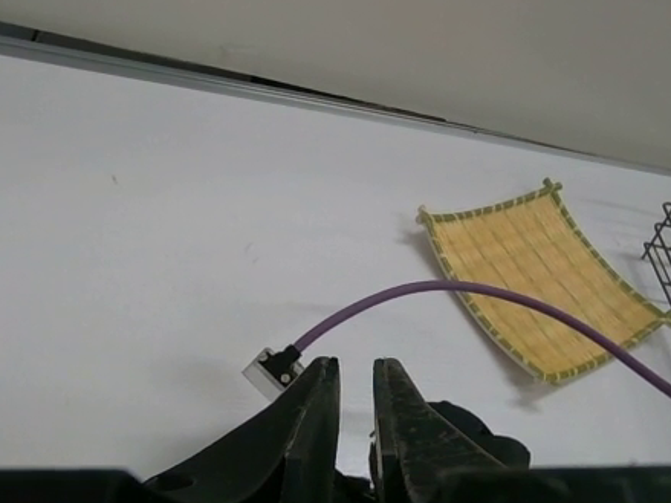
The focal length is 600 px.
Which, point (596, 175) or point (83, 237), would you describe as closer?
point (83, 237)

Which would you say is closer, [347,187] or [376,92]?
[347,187]

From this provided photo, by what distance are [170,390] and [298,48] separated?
0.429 meters

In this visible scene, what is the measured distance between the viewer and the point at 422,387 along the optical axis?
0.492m

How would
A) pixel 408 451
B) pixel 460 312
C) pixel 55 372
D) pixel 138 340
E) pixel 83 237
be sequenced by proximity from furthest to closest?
pixel 460 312, pixel 83 237, pixel 138 340, pixel 55 372, pixel 408 451

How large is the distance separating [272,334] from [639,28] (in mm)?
591

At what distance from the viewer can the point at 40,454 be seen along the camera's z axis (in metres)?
0.381

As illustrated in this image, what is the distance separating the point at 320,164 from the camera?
64.1 centimetres

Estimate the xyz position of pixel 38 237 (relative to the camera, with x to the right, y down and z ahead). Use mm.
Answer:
(-233, -10, 488)

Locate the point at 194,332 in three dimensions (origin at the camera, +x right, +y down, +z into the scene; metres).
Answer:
(-0.109, 0.063, 0.469)

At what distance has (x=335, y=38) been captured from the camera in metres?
0.694

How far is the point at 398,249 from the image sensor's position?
23.23 inches

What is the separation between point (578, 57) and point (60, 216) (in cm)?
61.7

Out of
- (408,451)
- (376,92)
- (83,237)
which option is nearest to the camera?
(408,451)

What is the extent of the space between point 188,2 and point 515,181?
414mm

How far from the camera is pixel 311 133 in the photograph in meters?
0.671

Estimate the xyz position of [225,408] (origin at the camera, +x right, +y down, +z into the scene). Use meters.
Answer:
(-0.080, 0.115, 0.434)

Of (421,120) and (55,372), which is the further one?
(421,120)

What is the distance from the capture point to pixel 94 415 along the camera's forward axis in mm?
406

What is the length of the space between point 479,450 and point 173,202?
0.500m

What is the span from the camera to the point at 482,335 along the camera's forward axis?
547 mm

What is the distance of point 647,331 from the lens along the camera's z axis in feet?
1.932

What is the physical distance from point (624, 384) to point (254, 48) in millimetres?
530
